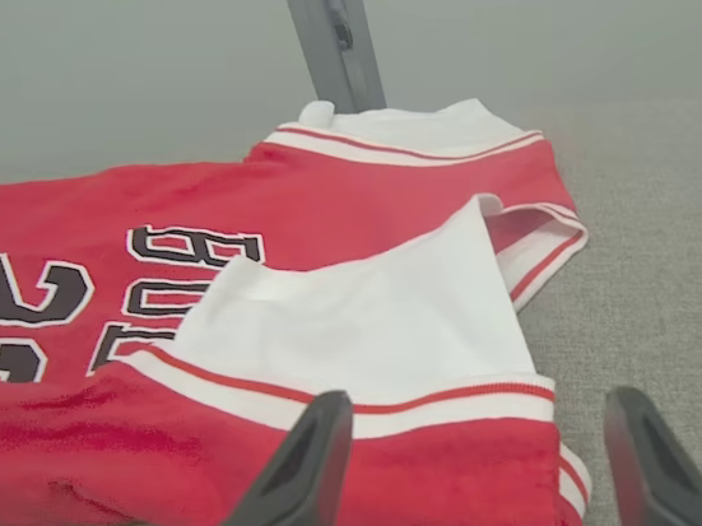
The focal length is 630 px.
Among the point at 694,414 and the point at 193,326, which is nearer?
the point at 694,414

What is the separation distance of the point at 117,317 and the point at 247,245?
0.209 ft

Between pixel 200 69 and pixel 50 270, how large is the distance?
51.1 centimetres

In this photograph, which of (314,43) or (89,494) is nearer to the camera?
(89,494)

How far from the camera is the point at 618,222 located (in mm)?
265

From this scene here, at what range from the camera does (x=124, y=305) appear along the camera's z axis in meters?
0.29

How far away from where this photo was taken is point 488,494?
149 mm

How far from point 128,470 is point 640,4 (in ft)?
1.99

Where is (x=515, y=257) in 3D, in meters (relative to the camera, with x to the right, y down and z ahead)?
(0.067, -0.002, 0.256)

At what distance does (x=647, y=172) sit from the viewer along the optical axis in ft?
0.97

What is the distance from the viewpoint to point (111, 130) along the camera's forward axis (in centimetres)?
85.1

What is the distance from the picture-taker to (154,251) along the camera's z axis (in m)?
0.31

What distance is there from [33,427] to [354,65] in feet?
1.90

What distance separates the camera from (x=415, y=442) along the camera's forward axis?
0.16m

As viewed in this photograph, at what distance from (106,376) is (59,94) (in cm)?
69.8

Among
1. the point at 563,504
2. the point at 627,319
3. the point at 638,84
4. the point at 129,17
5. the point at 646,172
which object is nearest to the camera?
the point at 563,504

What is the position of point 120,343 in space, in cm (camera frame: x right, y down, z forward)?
(-9.0, 3.3, 26.4)

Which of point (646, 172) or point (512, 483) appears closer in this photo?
point (512, 483)

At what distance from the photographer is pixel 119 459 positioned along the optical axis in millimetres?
207

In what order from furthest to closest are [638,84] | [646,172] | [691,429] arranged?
[638,84], [646,172], [691,429]

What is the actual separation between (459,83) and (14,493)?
0.60m

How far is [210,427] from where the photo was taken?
0.664ft

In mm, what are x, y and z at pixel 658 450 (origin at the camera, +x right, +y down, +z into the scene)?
(43, 26, 81)
